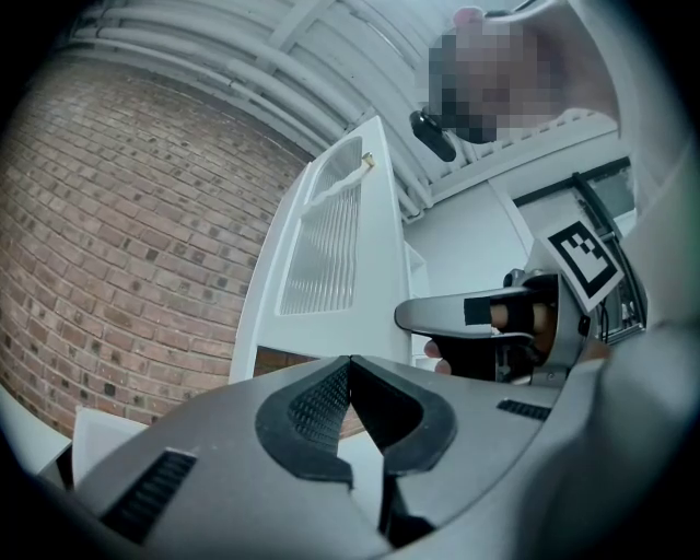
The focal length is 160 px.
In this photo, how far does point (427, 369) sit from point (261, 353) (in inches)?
35.88

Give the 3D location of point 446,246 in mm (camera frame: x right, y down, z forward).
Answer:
(911, -287, 1397)

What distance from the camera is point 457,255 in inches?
51.03

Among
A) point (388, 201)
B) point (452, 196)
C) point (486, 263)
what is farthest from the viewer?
point (452, 196)

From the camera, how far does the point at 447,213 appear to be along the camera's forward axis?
148.5cm

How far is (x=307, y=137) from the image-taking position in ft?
3.22

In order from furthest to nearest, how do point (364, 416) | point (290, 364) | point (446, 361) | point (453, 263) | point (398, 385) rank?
1. point (453, 263)
2. point (290, 364)
3. point (446, 361)
4. point (364, 416)
5. point (398, 385)

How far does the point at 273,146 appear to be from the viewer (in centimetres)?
85.7

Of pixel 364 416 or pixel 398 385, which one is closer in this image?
pixel 398 385

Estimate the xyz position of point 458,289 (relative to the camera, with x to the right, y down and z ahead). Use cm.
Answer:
(89.6, 9.8, 120.4)

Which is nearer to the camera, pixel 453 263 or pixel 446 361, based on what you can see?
pixel 446 361

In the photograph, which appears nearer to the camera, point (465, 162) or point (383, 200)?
point (383, 200)

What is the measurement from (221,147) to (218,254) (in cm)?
61.5

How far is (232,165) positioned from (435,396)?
41.08 inches

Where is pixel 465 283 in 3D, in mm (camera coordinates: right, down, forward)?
(942, 52, 1178)

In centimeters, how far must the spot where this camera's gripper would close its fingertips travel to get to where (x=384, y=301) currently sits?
6.1

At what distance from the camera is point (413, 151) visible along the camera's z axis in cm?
132.8

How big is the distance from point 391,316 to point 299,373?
0.10 metres

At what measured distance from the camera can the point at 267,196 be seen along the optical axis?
75.1 centimetres

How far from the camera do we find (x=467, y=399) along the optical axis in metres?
0.05

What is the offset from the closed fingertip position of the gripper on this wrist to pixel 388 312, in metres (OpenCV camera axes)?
(0.030, -0.021, 0.041)

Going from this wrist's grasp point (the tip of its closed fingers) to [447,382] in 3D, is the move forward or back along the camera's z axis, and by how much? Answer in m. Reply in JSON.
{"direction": "back", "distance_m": 0.049}

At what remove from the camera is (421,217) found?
61.76 inches

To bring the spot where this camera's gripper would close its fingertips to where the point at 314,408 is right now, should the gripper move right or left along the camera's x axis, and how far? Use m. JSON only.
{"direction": "left", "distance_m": 0.024}

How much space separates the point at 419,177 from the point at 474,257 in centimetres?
105.0

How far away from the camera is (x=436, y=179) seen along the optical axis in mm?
1574

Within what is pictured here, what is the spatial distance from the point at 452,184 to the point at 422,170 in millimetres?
345
